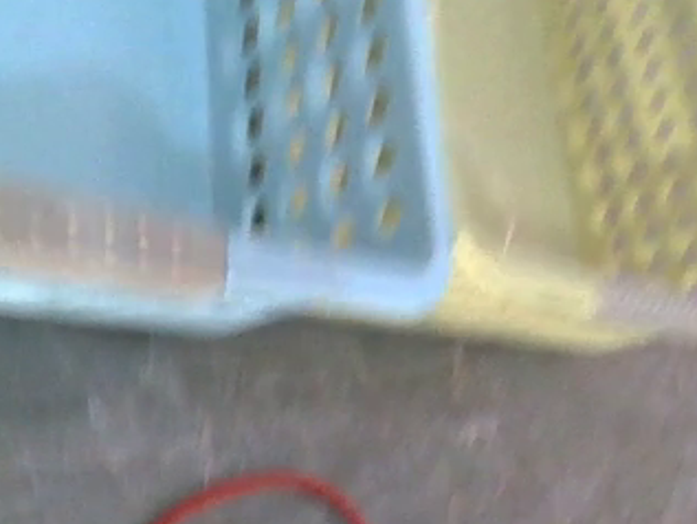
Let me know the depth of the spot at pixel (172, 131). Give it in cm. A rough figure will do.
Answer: 26 cm.
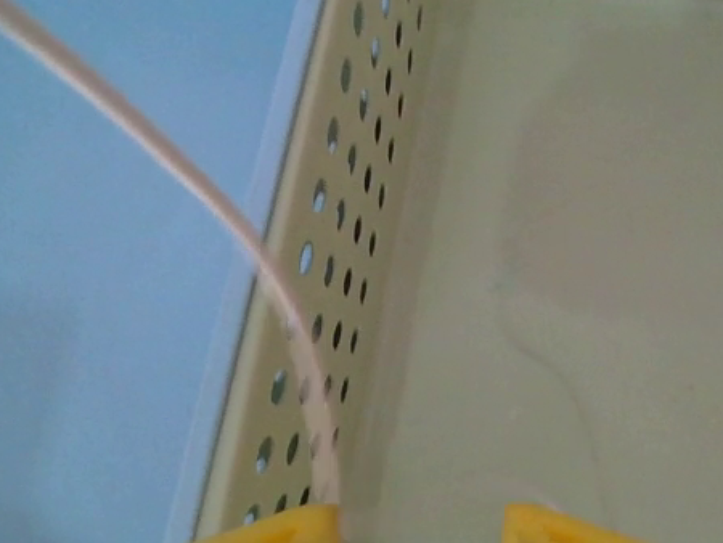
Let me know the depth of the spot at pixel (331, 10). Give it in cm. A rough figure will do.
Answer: 14 cm.
